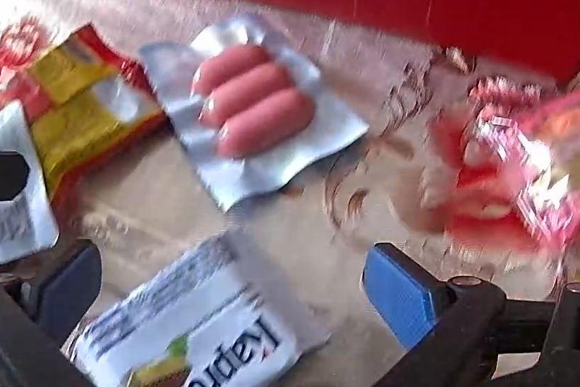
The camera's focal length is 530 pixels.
the sausage pack at (252, 111) - width (m): 0.068
